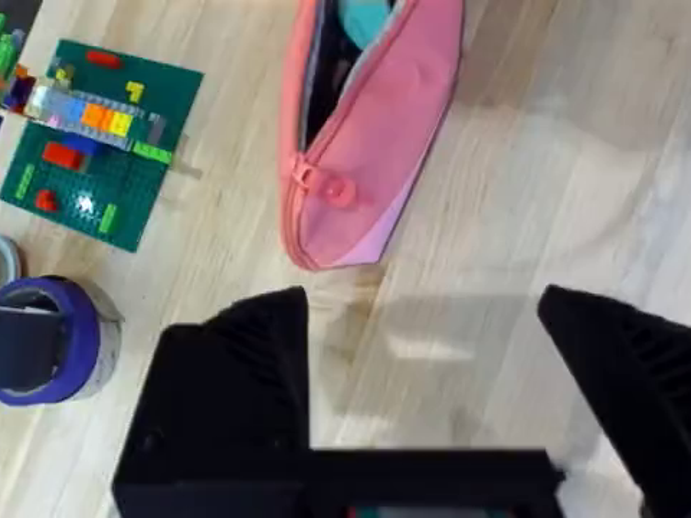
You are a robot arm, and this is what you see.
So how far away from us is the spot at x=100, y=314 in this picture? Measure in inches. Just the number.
15.5
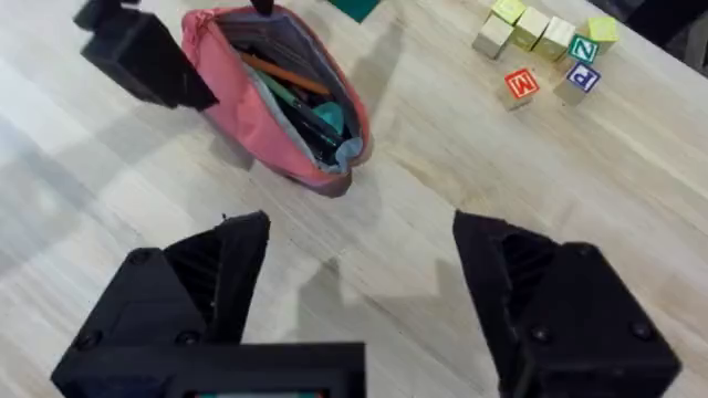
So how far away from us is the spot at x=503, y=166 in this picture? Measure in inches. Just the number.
17.6
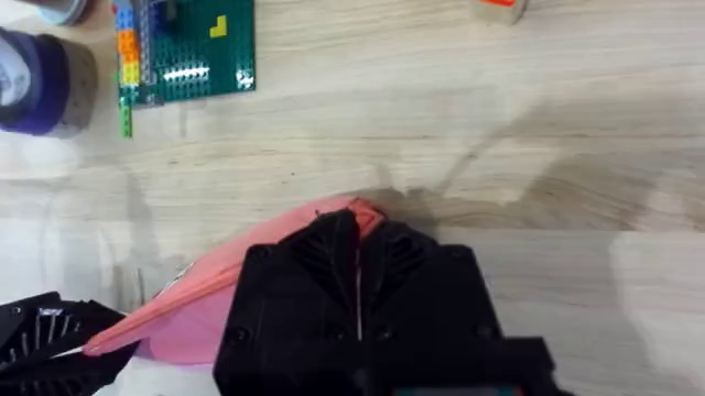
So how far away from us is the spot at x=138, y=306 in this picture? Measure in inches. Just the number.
15.4
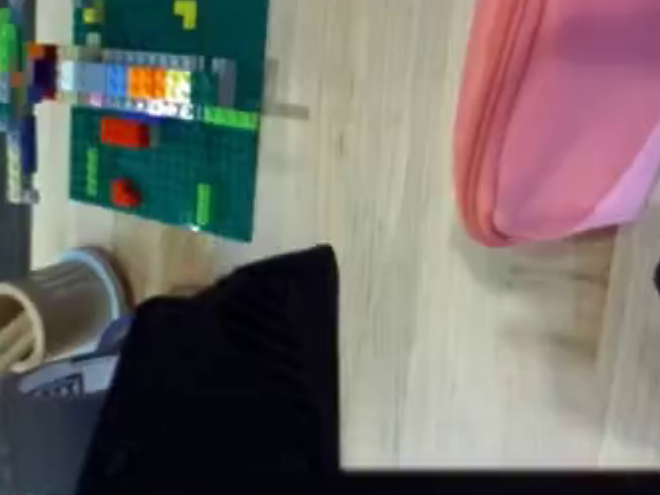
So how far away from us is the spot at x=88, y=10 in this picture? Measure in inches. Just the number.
18.0
